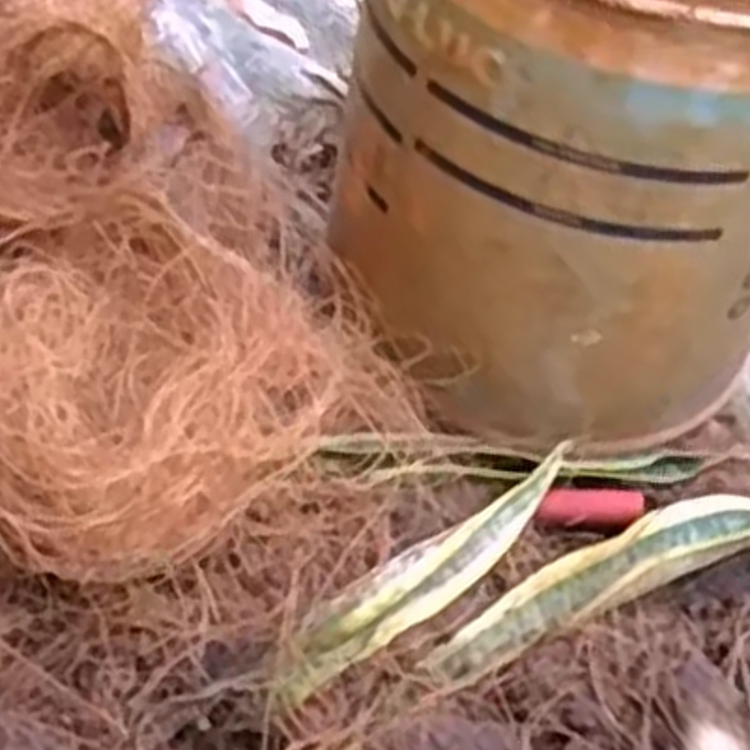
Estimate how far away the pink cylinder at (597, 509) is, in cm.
45.9
